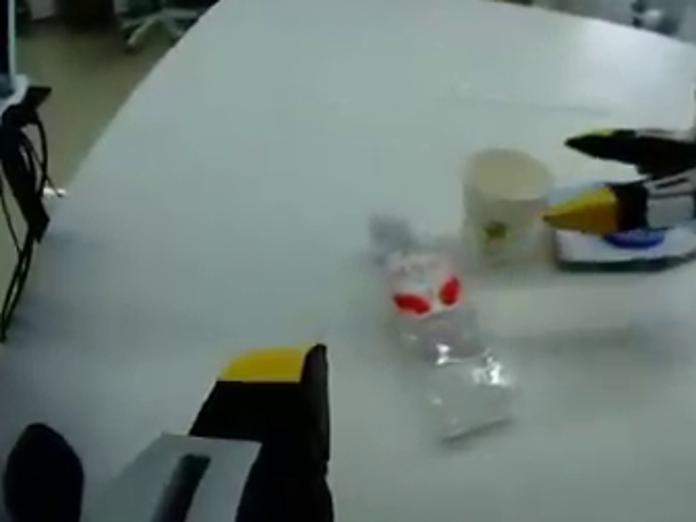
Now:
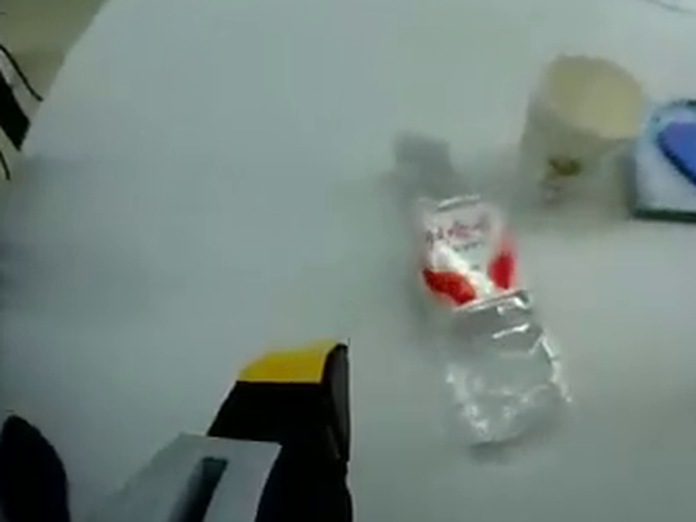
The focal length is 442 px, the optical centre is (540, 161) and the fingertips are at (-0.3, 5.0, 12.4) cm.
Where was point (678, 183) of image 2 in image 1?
[597, 239]
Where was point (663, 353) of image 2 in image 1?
[599, 366]
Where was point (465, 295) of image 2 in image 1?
[422, 307]
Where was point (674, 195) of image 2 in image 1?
[594, 249]
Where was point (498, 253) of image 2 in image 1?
[446, 279]
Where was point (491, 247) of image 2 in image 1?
[441, 276]
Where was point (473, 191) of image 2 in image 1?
[429, 259]
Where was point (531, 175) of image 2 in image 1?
[474, 244]
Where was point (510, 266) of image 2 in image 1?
[457, 287]
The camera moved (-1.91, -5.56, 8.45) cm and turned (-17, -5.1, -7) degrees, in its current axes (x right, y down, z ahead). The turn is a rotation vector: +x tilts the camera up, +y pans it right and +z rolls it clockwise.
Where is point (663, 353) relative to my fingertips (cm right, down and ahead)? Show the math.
Same point in image 1: (599, 366)
Lens distortion: significant, but it mostly cancels in the depth
With the camera's turn undone = (599, 366) rotated by (17, 5.1, 7) degrees = (617, 231)
Disparity in y = 231 - 353 = -122 px
Pixels from centre = 231 - 161 = 70 px
Depth = (focal length · move down - pixels from centre · move ahead) / disparity = (442 · (-5.56) - 70 · 8.45) / (-122) = (-2457.52 - 591.5) / (-122) = -3049.02 / (-122) = 25.0 cm
Right of the camera ≈ 7.7 cm
Down from the camera ≈ 12.0 cm
Offset = (right, down, depth) - fingertips = (7.7, 12.0, 25.0) - (-0.3, 5.0, 12.4) = (8.0, 7.0, 12.6) cm
Would closing now pinch that exact spot? no
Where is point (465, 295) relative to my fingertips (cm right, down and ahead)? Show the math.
Same point in image 1: (422, 307)
Lens distortion: small
With the camera's turn undone = (422, 307) rotated by (17, 5.1, 7) degrees = (460, 158)
Disparity in y = 158 - 295 = -137 px
Pixels from centre = 158 - 161 = -3 px
Depth = (focal length · move down - pixels from centre · move ahead) / disparity = (442 · (-5.56) - (-3) · 8.45) / (-137) = (-2457.52 - (-25.35)) / (-137) = -2432.17 / (-137) = 17.8 cm
Right of the camera ≈ -3.1 cm
Down from the camera ≈ 5.6 cm
Offset = (right, down, depth) - fingertips = (-3.1, 5.6, 17.8) - (-0.3, 5.0, 12.4) = (-2.8, 0.6, 5.4) cm
Would closing now pinch that exact spot? no
